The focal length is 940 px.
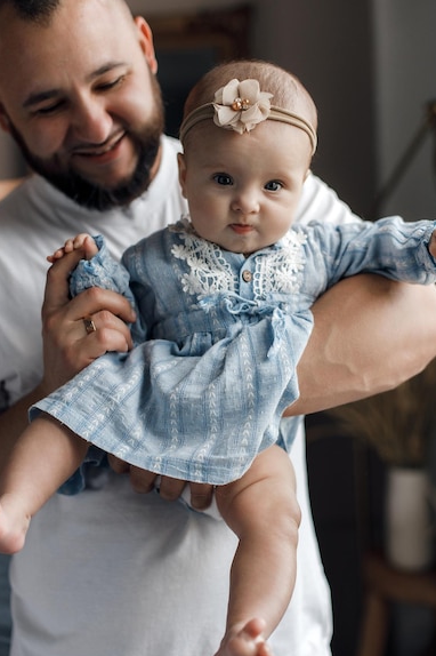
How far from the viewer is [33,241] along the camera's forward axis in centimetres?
136

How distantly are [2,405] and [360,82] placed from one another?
6.54 ft

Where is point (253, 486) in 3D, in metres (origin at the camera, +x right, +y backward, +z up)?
(0.04, -1.06, -0.18)

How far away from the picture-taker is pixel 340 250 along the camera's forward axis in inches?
46.7

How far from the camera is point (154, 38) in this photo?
3.11 metres

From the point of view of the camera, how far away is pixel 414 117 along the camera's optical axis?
277 cm

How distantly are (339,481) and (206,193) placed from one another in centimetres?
214

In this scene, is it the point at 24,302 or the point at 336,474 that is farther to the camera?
the point at 336,474

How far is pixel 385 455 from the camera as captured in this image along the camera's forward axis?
8.67ft

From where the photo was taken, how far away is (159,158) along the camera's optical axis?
1.41 meters

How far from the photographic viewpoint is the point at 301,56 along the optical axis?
118 inches

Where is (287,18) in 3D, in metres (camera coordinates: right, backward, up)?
(0.22, -3.02, 1.00)

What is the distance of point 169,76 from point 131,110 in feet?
5.92

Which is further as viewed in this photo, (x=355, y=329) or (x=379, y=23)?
(x=379, y=23)

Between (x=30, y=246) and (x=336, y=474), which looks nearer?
(x=30, y=246)

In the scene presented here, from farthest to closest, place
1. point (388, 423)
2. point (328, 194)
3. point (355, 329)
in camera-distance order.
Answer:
point (388, 423) > point (328, 194) > point (355, 329)

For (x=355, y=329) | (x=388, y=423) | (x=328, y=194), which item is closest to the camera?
(x=355, y=329)

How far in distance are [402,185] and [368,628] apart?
127 cm

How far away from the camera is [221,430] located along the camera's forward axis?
107cm

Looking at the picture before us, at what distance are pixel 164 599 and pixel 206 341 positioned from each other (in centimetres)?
37

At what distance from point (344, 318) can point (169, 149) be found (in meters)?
0.44

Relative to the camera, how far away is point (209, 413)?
42.0 inches

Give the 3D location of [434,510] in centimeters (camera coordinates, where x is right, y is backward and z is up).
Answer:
(63, -273, -53)
